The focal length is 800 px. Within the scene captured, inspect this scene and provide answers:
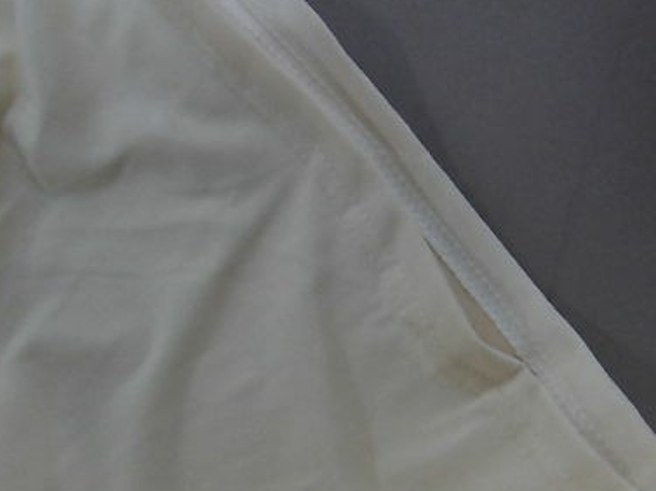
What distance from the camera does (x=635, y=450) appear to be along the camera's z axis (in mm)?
238

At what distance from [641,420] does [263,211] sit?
0.14m

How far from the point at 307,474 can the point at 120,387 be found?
0.225ft

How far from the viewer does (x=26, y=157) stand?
0.919 feet

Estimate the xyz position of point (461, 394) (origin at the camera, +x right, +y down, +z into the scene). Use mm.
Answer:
(42, 47, 250)

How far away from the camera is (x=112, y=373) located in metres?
0.27

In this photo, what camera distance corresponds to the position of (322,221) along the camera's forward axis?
0.852 feet

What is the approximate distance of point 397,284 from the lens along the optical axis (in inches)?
10.01

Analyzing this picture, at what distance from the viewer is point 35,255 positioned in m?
0.28

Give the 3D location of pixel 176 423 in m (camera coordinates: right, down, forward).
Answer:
(-0.050, 0.059, 0.268)

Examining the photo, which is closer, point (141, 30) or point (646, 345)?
point (646, 345)

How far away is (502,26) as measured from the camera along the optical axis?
259 mm

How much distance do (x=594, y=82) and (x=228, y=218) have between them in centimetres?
12.5

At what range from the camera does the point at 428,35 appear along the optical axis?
0.26 m

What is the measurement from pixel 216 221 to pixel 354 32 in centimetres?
7.7

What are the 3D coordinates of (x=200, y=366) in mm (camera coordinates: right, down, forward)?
(-42, 40, 267)

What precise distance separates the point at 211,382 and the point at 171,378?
14 mm

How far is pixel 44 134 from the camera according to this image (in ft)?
0.92

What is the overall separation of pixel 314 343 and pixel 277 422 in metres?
0.03

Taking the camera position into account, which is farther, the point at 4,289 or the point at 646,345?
the point at 4,289

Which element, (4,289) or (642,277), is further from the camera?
(4,289)
